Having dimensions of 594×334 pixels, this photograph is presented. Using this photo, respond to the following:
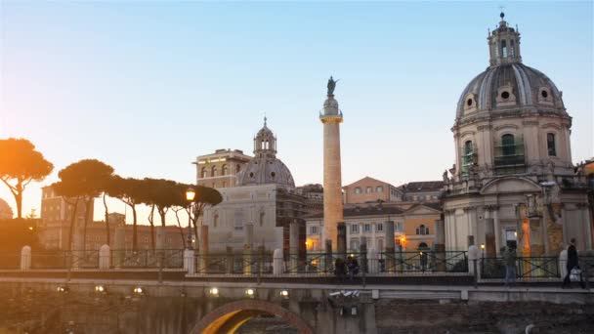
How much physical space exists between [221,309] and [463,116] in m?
39.7

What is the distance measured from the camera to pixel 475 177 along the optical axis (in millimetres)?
53250

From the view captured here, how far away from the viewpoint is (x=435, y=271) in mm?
22969

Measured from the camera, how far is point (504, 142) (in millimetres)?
54250

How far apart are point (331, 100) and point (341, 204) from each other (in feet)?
30.7

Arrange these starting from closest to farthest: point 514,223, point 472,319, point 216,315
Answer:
point 472,319
point 216,315
point 514,223

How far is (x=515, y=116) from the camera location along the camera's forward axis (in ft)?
176

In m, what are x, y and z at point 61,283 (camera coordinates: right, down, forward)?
(-11.58, 5.73, 28.75)

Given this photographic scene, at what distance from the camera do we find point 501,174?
177ft

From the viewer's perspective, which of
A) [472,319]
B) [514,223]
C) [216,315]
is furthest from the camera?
[514,223]

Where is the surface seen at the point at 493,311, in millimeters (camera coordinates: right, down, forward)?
(6824, 4995, 20312)

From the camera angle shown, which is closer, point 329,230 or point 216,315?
point 216,315

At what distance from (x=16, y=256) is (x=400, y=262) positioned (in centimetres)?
2302

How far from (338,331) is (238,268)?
21.7 ft

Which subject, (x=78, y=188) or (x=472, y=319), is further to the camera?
(x=78, y=188)

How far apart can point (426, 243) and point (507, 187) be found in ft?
82.2

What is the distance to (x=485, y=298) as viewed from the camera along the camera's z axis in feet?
67.5

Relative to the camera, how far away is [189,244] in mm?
26391

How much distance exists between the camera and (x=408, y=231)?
76188 millimetres

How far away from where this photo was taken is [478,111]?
55594 mm

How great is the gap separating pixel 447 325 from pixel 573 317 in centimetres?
410

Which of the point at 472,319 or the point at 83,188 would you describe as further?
the point at 83,188

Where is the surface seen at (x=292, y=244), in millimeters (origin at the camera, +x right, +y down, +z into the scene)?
(-261, 4618, 34844)
